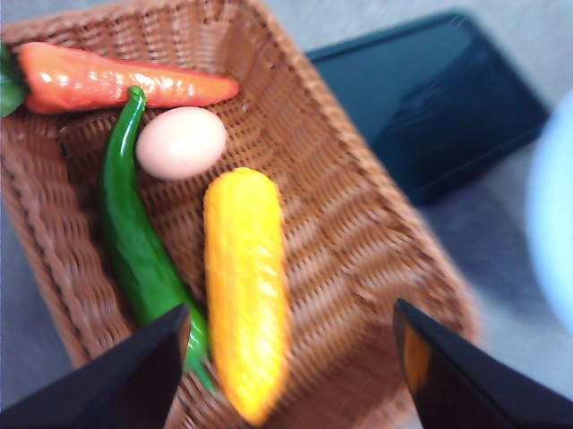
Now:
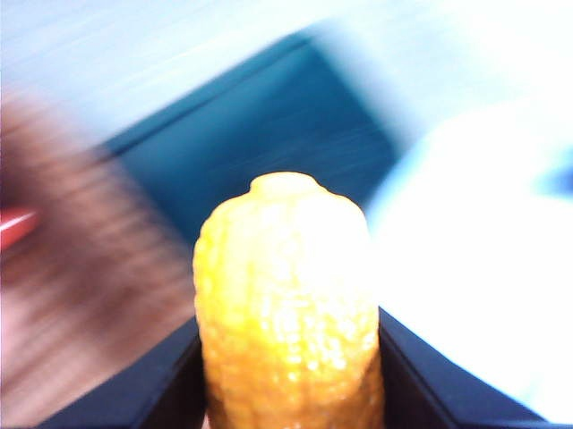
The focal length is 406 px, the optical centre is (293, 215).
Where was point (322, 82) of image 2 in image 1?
[487, 51]
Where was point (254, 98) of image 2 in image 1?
[425, 51]
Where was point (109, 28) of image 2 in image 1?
out of view
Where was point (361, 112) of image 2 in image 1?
[522, 81]
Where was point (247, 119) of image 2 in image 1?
[416, 65]
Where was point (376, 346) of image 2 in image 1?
moved
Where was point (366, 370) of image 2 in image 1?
moved
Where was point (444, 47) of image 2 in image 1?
out of view
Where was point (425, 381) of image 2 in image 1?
on the gripper
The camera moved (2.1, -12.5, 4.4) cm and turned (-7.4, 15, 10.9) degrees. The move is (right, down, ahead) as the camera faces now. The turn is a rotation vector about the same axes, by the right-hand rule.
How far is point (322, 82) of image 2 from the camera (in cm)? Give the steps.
Match in image 1: (487, 51)
Lens distortion: small
Corrected for the turn = (487, 51) rotated by (7.4, -15, -10.9) degrees = (339, -22)
Shift in y = -22 - 82 = -104 px
Pixels from centre = -22 - 215 = -237 px
Depth = (focal length * move down - pixels from centre * move ahead) / shift = (406 * (-12.5) - (-237) * 4.4) / (-104) = (-5075 - (-1042.8)) / (-104) = -4032.2 / (-104) = 38.8 cm
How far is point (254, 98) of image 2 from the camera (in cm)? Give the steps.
Match in image 1: (425, 51)
Lens distortion: small
Corrected for the turn = (425, 51) rotated by (7.4, -15, -10.9) degrees = (281, -18)
Shift in y = -18 - 98 = -116 px
Pixels from centre = -18 - 215 = -233 px
Depth = (focal length * move down - pixels from centre * move ahead) / shift = (406 * (-12.5) - (-233) * 4.4) / (-116) = (-5075 - (-1025.2)) / (-116) = -4049.8 / (-116) = 34.9 cm
